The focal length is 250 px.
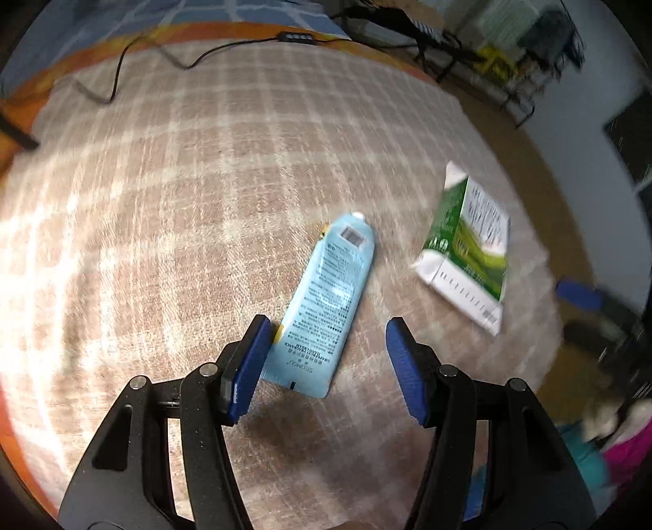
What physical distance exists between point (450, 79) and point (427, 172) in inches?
79.03

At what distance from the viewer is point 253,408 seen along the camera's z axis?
4.01 inches

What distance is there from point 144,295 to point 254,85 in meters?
0.19

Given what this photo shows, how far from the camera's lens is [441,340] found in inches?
6.05

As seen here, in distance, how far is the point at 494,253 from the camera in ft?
0.56

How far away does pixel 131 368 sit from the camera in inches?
3.36

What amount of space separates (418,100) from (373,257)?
11.14 inches

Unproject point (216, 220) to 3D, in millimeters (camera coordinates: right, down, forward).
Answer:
(-61, -20, 129)

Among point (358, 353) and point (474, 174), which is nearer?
point (358, 353)

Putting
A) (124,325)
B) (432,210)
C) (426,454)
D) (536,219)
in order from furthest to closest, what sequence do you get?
(536,219), (432,210), (426,454), (124,325)

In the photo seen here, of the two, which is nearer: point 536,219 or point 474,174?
point 474,174

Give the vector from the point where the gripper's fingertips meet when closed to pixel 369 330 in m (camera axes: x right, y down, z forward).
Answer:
(0.025, 0.006, 0.007)

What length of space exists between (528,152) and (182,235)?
2.73 metres

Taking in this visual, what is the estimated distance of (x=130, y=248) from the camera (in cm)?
10.5

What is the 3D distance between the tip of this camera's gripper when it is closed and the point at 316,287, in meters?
0.02

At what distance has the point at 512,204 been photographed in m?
0.30

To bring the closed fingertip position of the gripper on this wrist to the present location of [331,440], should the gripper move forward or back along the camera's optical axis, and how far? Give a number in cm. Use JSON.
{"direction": "back", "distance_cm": 2.3}

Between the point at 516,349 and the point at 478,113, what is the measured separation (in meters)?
1.84

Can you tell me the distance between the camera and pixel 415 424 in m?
0.13

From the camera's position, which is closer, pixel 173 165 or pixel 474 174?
pixel 173 165

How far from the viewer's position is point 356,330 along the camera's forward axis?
135 millimetres

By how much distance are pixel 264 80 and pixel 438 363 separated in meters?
0.25

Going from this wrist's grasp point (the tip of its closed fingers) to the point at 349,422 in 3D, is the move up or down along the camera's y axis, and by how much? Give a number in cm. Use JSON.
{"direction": "down", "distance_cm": 5.4}

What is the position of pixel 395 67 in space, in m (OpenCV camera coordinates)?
(0.112, -0.309, 0.313)

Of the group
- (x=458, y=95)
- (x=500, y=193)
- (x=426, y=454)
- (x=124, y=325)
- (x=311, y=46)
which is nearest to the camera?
(x=124, y=325)

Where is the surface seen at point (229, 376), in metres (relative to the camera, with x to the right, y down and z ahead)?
(-0.031, 0.038, 0.070)

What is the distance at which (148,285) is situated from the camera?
10.3cm
